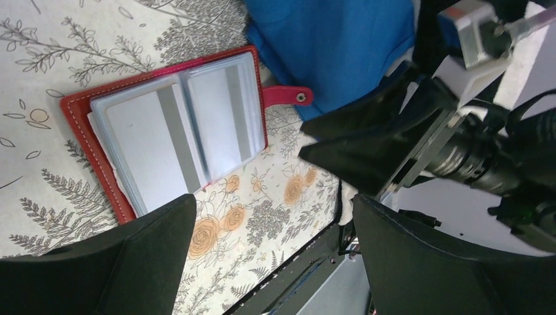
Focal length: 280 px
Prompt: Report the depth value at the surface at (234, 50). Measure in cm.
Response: 23.7 cm

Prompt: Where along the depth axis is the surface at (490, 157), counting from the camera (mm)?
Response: 242 mm

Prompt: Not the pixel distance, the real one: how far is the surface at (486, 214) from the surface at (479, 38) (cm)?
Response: 71.8 cm

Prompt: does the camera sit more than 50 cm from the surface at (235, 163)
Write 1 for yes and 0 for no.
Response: 0

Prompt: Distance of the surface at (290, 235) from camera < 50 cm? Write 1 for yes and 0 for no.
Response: 1

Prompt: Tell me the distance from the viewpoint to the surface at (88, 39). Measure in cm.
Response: 15.7 cm

